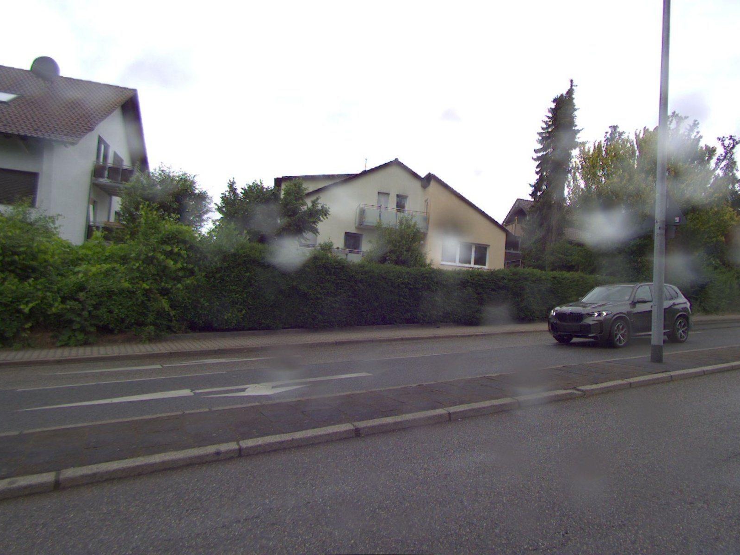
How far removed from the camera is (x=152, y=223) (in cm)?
1345

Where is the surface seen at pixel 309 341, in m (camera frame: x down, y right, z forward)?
(1.73, -1.71, 12.89)

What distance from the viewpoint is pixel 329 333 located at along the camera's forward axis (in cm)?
1407

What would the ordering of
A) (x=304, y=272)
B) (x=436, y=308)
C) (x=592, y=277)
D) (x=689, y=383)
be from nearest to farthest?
1. (x=689, y=383)
2. (x=304, y=272)
3. (x=436, y=308)
4. (x=592, y=277)

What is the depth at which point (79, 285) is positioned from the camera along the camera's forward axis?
38.6 ft

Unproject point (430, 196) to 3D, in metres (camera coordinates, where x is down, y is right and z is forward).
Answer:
(-4.92, 3.85, 28.75)

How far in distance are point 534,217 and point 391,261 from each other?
19.0 metres

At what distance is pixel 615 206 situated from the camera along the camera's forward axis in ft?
83.1

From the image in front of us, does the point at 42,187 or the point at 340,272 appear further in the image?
the point at 42,187

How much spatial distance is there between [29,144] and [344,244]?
19.3 metres

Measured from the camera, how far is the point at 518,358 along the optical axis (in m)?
9.50

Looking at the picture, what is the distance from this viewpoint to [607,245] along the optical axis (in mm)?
24095

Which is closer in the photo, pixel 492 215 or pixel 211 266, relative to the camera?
pixel 211 266

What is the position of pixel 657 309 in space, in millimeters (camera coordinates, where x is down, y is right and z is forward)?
(596, 5600, 8781)

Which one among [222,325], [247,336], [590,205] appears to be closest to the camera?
[247,336]

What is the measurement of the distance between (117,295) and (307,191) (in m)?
17.6

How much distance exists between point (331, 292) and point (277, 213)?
10.9 m

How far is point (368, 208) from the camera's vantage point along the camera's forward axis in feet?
91.9

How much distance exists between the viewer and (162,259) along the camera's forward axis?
42.0 ft

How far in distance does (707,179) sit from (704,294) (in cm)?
703

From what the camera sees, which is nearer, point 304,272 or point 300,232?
point 304,272

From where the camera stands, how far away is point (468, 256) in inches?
1154

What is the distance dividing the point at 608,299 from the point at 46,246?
1508cm
